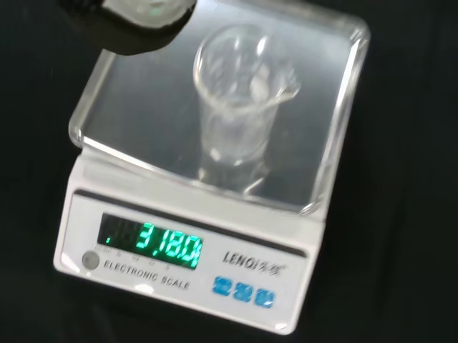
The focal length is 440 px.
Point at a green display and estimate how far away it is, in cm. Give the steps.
Location: (172, 246)
Endpoints: (100, 226), (199, 253)
Size in the image = sqrt((199 - 100)^2 + (253 - 226)^2) = 103 px
True size: about 7.6 cm
Distance = focal length * true size / size in the image = 440 * 7.6 / 103 = 32.5 cm
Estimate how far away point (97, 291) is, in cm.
34.4
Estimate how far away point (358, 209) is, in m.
0.374
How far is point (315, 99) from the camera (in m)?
0.343
